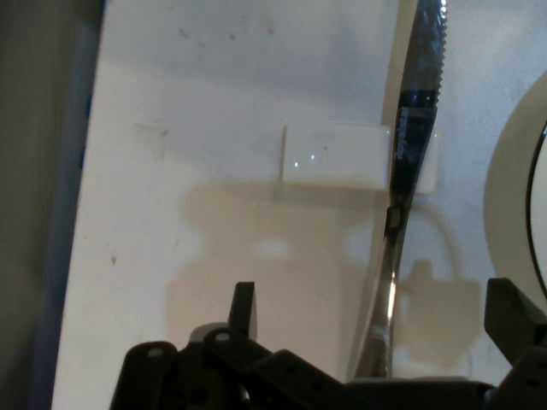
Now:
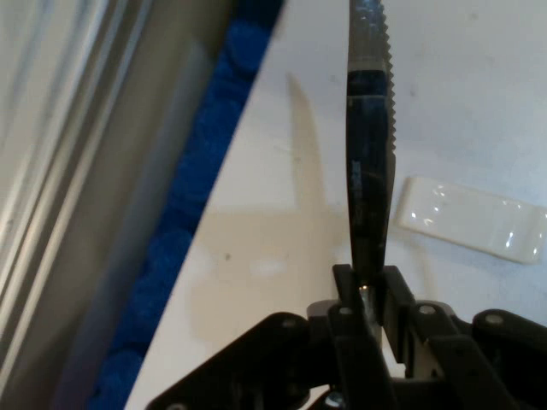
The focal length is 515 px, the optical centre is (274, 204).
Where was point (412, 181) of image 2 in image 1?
[286, 130]
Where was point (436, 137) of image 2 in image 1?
[304, 74]
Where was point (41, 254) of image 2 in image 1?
out of view
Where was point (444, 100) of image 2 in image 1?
[303, 30]
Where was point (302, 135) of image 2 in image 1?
[162, 103]
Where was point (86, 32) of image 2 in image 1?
out of view
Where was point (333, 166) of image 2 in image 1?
[204, 130]
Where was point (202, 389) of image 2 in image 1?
on the gripper
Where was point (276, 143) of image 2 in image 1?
[136, 117]
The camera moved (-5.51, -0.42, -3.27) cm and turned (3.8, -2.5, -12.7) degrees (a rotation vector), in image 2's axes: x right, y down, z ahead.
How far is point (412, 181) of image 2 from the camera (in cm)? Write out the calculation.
In image 1: (286, 130)
Lens distortion: small
Without the rotation = (286, 130) rotated by (-3.8, 2.5, 12.7) degrees = (320, 171)
Shift in x = 320 - 412 = -92 px
Pixels from centre = 320 - 274 = 46 px
Depth = (focal length * move right - pixels from centre * move ahead) / shift = (515 * (-5.51) - 46 * (-3.27)) / (-92) = (-2837.65 - (-150.42)) / (-92) = -2687.23 / (-92) = 29.2 cm
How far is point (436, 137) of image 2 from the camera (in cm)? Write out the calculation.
In image 1: (304, 74)
Lens distortion: small
Without the rotation = (304, 74) rotated by (-3.8, 2.5, 12.7) degrees = (350, 121)
Shift in x = 350 - 436 = -86 px
Pixels from centre = 350 - 274 = 76 px
Depth = (focal length * move right - pixels from centre * move ahead) / shift = (515 * (-5.51) - 76 * (-3.27)) / (-86) = (-2837.65 - (-248.52)) / (-86) = -2589.13 / (-86) = 30.1 cm
